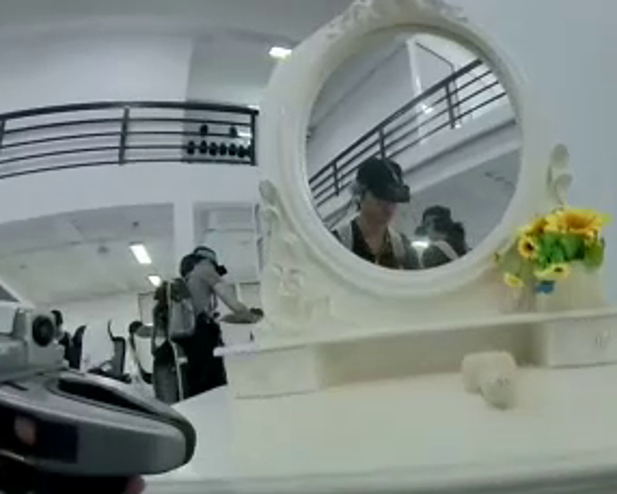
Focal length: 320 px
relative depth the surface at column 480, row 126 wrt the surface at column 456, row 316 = 9 centimeters
